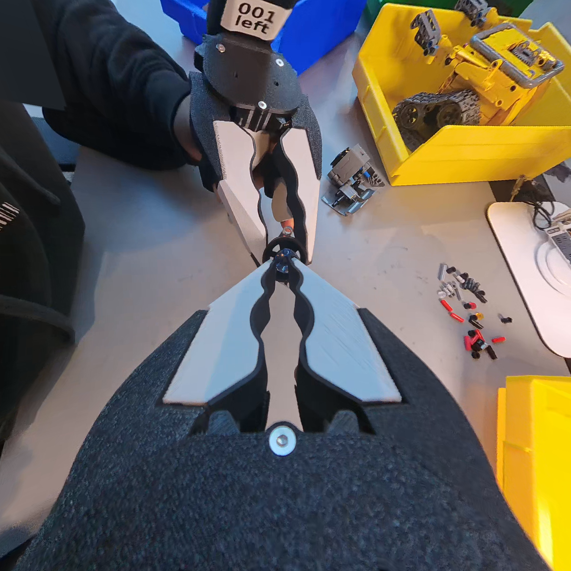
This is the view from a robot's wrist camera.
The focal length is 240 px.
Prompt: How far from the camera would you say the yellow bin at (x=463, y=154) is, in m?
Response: It's 0.298 m away.

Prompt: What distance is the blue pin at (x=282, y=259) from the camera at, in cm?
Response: Its depth is about 15.0 cm.

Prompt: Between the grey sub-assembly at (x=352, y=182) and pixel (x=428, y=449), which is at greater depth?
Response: Looks like the grey sub-assembly at (x=352, y=182).

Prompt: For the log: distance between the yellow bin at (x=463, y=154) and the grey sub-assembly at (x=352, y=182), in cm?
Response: About 13.5 cm.

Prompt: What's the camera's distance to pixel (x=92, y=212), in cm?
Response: Around 26.8 cm.

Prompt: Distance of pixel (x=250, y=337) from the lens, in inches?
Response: The camera is 3.2 in from pixel (x=250, y=337).

